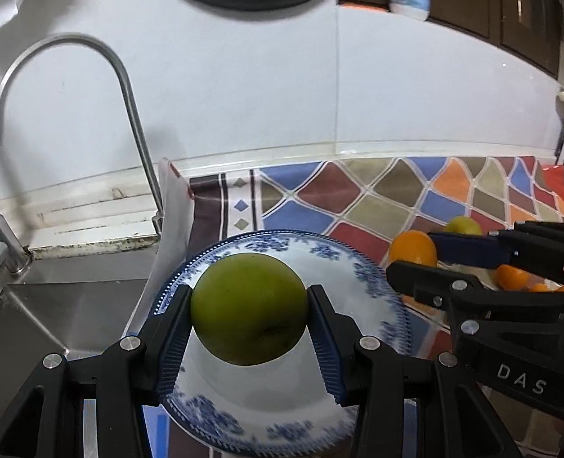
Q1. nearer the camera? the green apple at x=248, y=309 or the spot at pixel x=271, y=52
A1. The green apple at x=248, y=309 is nearer the lens.

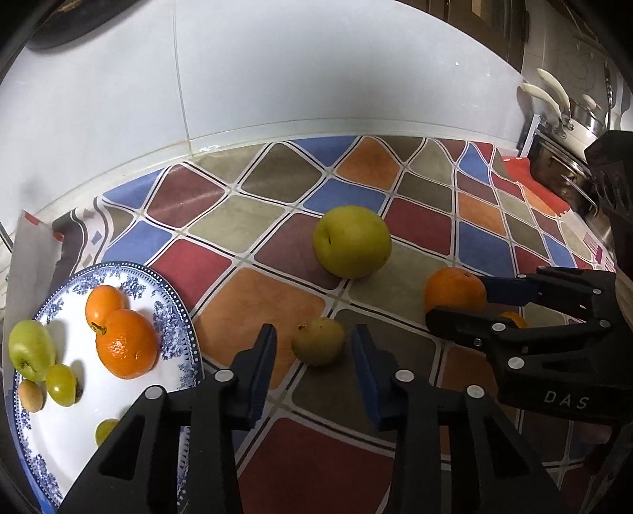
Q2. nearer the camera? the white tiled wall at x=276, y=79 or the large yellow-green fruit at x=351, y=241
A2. The large yellow-green fruit is nearer the lens.

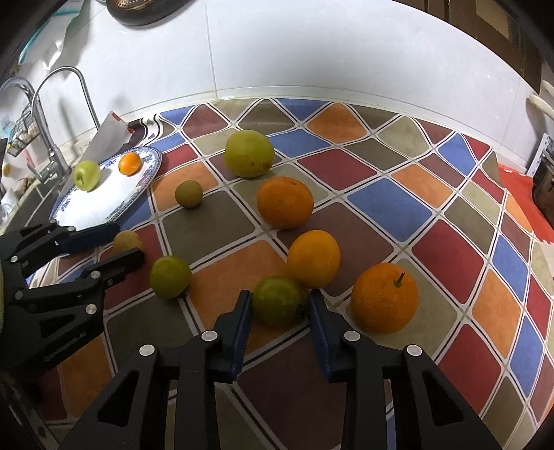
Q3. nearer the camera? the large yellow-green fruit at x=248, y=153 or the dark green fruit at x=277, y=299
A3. The dark green fruit is nearer the lens.

